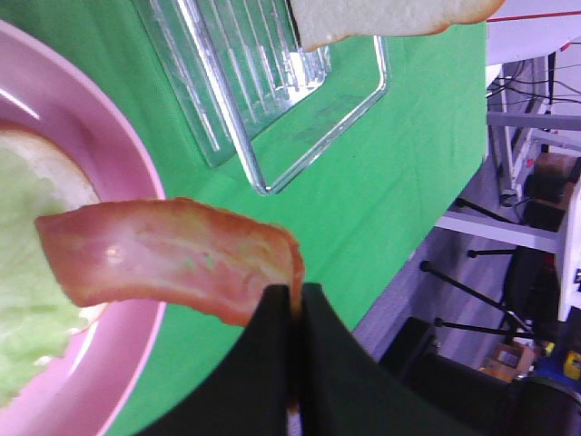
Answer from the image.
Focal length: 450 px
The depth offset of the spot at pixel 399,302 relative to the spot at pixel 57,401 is 209.4 centimeters.
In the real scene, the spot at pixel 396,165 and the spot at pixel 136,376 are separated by 30.3 centimeters, point to point.
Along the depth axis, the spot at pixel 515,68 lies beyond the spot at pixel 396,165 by 211.5 centimeters.
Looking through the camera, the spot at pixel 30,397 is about 20.0 centimeters away.
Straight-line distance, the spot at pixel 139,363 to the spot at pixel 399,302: 223.0 centimeters.
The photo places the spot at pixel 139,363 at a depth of 21.1 centimeters.
